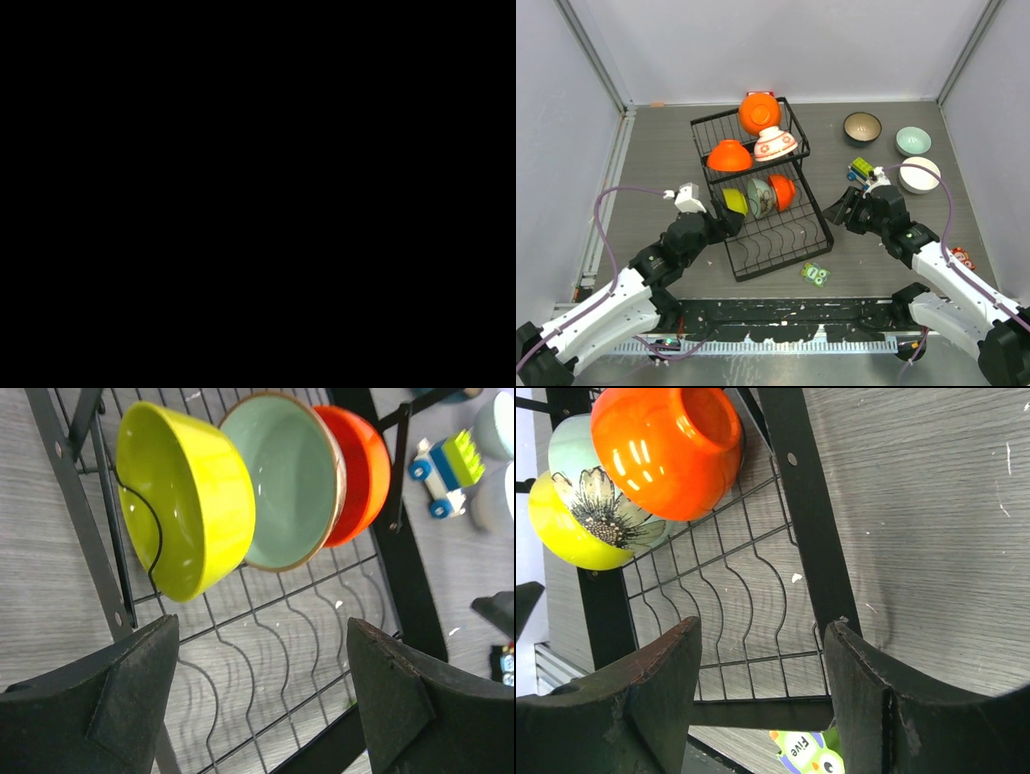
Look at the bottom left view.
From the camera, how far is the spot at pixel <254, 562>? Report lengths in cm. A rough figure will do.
27 centimetres.
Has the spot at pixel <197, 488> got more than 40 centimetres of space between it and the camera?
No.
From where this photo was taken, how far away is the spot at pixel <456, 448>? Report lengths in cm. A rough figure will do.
43 centimetres.
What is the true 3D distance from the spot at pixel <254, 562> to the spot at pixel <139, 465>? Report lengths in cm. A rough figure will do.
10 centimetres.
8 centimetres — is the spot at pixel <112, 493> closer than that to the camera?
No.
